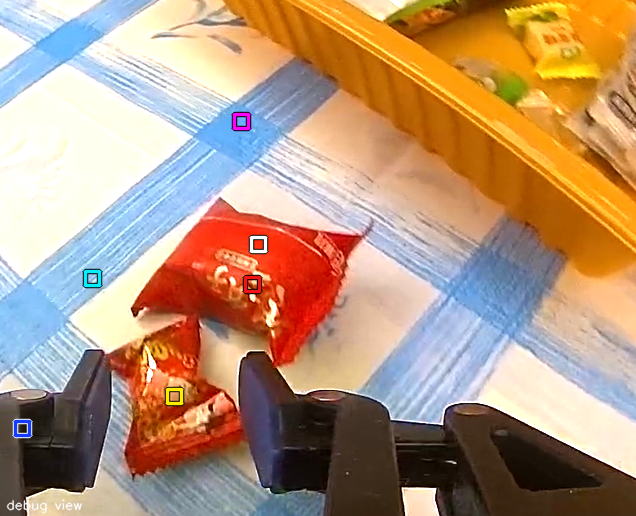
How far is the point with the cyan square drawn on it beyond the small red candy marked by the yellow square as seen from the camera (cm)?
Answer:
about 4.4 cm
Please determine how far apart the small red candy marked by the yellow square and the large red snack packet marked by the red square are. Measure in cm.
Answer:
about 3.8 cm
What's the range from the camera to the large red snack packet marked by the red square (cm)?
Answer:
about 18.3 cm
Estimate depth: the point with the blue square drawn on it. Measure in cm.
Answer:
about 8.2 cm
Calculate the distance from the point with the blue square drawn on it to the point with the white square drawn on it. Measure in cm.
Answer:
about 11.3 cm
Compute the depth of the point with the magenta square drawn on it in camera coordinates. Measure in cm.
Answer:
about 26.2 cm
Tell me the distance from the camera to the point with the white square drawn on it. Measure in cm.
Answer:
about 18.9 cm
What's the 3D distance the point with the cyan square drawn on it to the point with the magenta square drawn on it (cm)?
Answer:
about 9.0 cm
